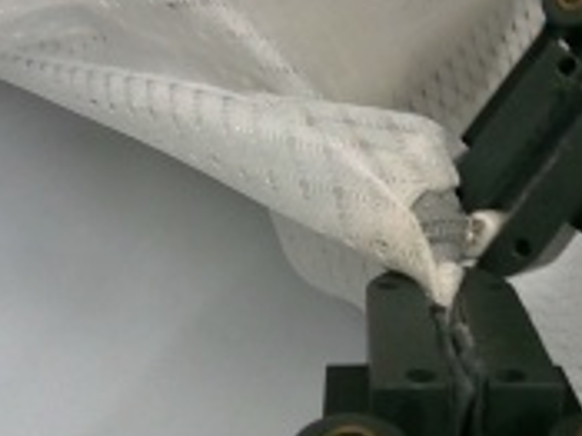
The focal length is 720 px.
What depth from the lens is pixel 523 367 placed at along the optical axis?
0.08 metres

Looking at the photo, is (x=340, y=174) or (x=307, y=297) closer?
(x=340, y=174)

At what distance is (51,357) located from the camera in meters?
0.20

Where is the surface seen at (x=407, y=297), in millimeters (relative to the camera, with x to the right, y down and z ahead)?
(17, 11, 102)

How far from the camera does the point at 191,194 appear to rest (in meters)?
0.23

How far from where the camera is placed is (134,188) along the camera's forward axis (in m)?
0.23

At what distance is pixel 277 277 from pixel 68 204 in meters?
0.07

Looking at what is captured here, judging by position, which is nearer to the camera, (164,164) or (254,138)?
(254,138)

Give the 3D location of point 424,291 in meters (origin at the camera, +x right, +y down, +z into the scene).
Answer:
(0.020, 0.011, 0.107)

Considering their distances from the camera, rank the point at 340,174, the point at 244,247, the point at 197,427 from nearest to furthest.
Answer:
the point at 340,174 → the point at 197,427 → the point at 244,247

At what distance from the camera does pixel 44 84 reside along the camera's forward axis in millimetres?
190

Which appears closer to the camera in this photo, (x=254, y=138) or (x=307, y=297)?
(x=254, y=138)

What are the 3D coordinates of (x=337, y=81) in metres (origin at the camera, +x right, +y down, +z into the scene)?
(0.013, -0.037, 0.200)

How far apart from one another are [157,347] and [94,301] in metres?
0.02

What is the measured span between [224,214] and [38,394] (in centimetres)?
7.5

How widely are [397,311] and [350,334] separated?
0.11 m

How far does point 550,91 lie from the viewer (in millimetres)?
117

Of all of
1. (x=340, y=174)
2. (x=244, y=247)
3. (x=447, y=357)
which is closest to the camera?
(x=447, y=357)

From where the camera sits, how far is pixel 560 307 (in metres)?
0.21

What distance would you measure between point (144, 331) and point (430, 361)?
0.13 m

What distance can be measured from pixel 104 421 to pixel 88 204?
0.07 meters

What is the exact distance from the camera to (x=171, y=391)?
0.19 m

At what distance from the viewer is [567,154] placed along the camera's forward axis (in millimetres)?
115
